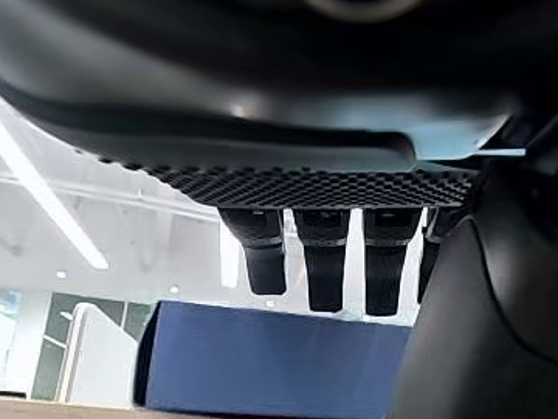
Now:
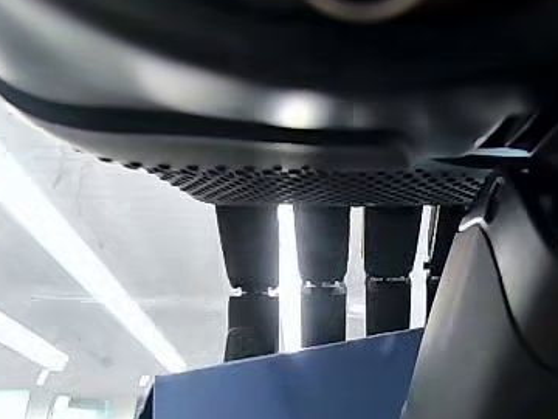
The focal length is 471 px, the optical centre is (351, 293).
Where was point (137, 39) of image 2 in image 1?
on the gripper
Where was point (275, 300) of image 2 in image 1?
hidden
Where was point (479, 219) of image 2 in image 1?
on the gripper
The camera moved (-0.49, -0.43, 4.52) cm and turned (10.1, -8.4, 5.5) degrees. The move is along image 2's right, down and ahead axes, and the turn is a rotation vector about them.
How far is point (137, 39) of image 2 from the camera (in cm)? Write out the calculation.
Same point in image 1: it moves with the camera, so can't triangulate
Depth by eye ≈ 4.8 cm
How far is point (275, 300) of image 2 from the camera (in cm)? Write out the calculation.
Same point in image 1: hidden, so can't triangulate
Depth by eye ≈ 14.8 cm
